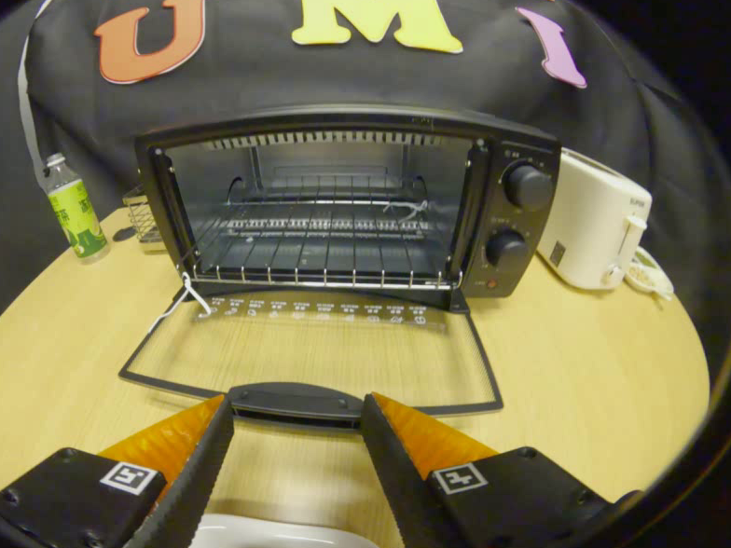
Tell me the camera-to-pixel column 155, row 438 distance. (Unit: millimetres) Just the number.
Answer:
77
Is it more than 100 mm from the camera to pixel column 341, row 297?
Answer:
yes
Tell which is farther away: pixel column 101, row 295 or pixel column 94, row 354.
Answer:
pixel column 101, row 295
